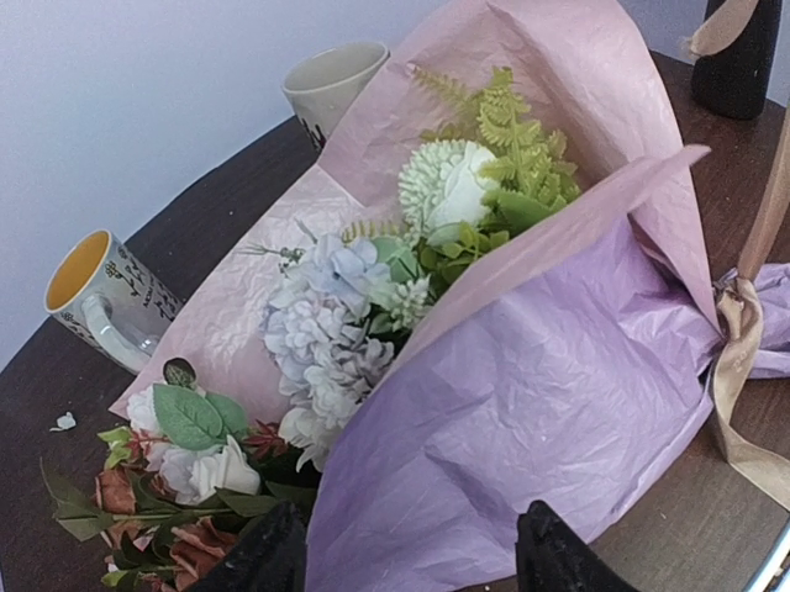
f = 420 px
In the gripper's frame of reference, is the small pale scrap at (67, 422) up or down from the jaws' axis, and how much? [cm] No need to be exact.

Down: 16 centimeters

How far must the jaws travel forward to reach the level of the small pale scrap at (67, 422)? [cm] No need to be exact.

18 centimeters

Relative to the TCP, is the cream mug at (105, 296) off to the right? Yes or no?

No

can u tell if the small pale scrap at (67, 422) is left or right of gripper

Left

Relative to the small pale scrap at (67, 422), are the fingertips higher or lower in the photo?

Lower

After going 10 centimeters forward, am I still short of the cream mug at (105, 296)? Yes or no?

Yes

